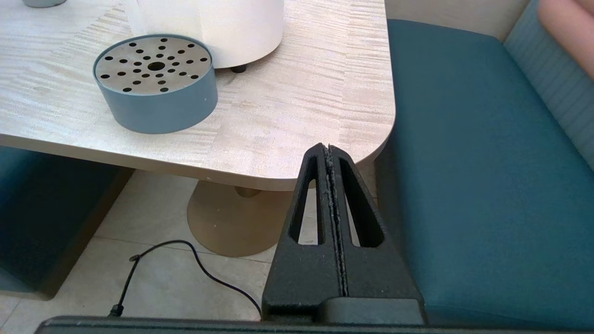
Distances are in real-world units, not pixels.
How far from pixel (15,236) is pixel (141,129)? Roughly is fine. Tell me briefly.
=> Straight line: 67 centimeters.
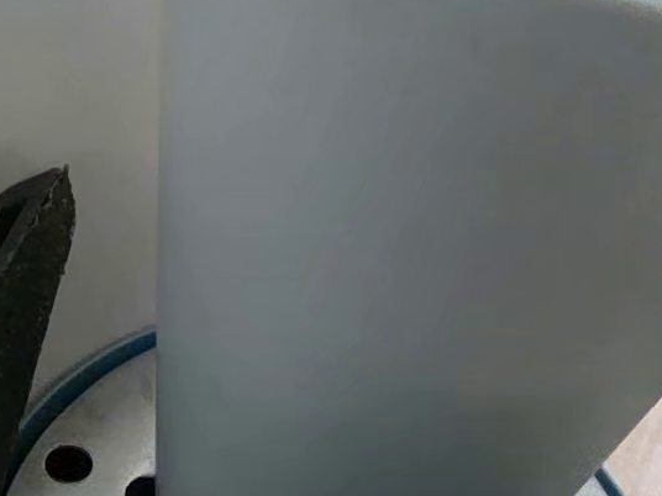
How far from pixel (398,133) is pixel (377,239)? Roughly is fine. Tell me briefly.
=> Straight line: 1 centimeter.
